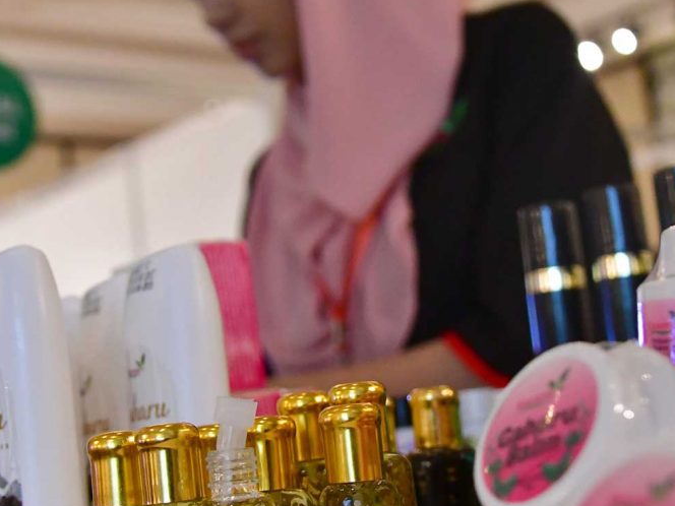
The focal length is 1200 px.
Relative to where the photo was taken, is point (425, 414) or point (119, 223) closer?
point (425, 414)

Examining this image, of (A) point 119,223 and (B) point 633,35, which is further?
(B) point 633,35

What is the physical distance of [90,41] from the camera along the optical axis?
13.4 feet

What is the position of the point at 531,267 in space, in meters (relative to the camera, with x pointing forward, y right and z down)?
(0.82, 0.13, 0.01)

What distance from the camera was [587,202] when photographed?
0.78 m

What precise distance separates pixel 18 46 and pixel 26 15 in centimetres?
19

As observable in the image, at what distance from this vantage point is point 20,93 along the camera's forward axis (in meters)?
1.65

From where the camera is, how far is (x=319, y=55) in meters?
1.16

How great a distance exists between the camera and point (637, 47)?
385 centimetres

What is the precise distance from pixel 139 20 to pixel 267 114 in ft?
4.98

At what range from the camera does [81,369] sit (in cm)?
65

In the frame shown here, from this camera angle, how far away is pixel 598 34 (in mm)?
4182

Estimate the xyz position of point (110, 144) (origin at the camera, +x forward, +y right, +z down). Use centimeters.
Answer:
(533, -101, -48)

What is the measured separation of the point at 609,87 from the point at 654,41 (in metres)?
0.35

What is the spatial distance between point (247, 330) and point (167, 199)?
6.38ft

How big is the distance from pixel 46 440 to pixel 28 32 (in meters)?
3.55

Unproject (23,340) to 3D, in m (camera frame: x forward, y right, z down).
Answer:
(0.56, -0.15, 0.04)

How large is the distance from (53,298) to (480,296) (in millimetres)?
549

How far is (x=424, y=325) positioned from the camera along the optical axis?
3.57 feet

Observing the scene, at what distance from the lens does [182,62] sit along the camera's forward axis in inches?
173

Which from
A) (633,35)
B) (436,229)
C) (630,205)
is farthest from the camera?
(633,35)

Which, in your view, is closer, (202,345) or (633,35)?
(202,345)

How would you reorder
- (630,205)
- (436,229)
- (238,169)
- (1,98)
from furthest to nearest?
(238,169), (1,98), (436,229), (630,205)
